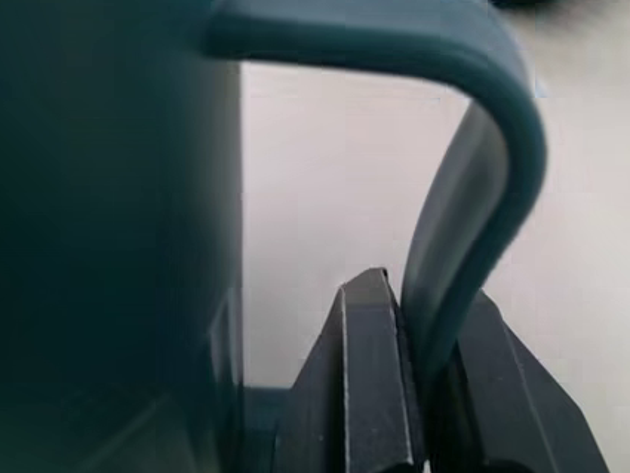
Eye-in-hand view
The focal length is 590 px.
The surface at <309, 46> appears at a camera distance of 55 mm.
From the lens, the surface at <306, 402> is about 63 mm away.
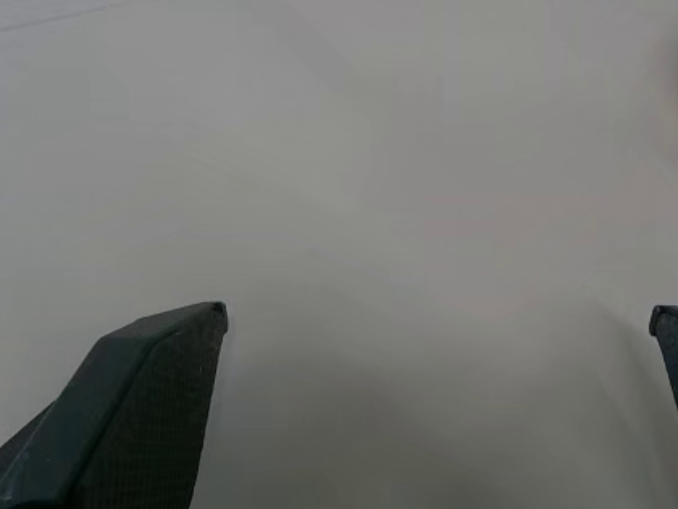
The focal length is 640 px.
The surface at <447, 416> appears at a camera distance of 108 mm.
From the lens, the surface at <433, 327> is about 120 mm away.
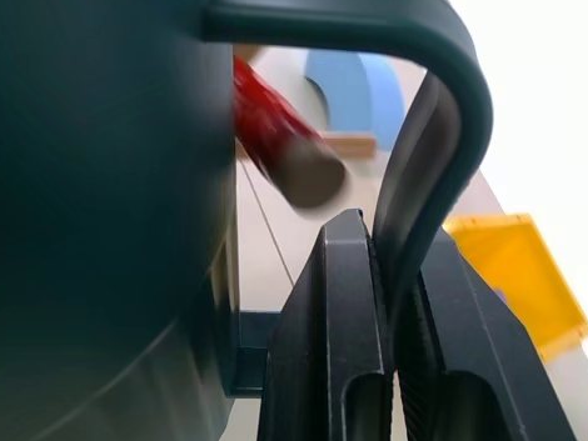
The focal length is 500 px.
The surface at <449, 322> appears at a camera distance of 62 mm.
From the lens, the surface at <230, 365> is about 97 mm away.
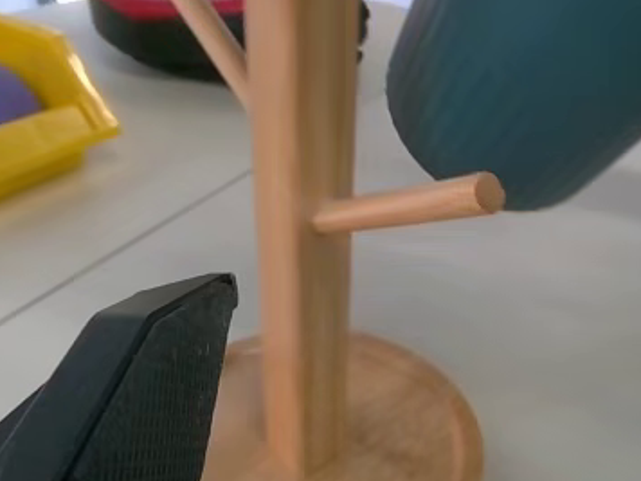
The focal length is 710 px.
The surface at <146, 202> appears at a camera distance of 441 mm.
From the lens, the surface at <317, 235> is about 196 mm away.
